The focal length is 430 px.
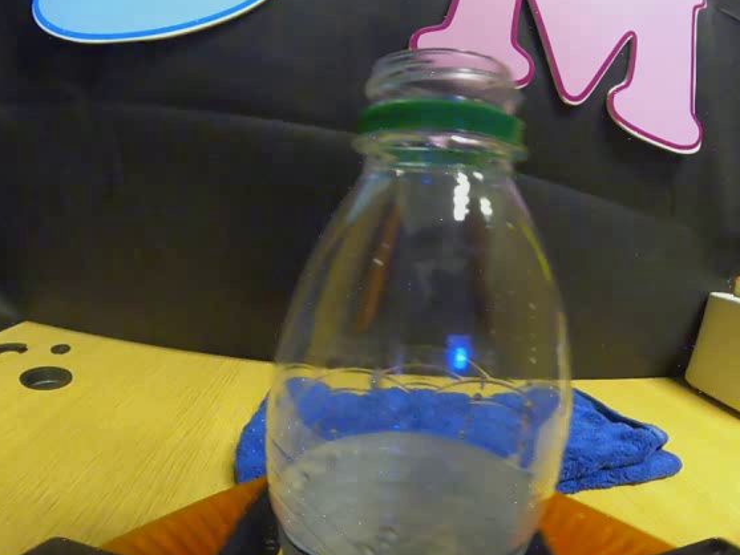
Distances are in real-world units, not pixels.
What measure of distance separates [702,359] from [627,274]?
0.772 ft

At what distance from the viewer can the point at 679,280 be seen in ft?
1.489

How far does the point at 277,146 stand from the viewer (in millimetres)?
342

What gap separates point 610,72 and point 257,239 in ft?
1.295

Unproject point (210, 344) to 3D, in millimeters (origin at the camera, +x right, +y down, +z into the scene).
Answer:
(-166, 78, 421)

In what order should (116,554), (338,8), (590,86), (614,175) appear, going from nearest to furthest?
(116,554) → (338,8) → (590,86) → (614,175)

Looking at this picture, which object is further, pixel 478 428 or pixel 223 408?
pixel 223 408

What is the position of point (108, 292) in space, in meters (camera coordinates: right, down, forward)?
(-0.270, 0.016, 0.384)

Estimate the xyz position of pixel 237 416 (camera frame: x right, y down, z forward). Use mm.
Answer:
(-110, 128, 325)

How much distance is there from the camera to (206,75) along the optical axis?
30.7 cm

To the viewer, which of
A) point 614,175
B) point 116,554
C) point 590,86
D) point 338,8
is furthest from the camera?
point 614,175

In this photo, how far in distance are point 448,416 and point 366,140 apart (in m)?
0.070

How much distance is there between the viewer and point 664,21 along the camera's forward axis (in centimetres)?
31.2

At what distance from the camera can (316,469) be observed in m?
0.084

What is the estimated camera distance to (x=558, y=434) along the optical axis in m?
0.085

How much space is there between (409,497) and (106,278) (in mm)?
409

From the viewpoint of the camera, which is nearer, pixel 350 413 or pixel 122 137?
pixel 350 413

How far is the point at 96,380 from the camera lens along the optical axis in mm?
328

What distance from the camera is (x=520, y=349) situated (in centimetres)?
8.0

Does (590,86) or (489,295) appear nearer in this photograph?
(489,295)

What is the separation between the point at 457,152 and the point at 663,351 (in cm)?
59.3

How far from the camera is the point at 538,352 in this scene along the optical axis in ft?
0.268

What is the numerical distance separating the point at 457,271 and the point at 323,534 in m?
0.074
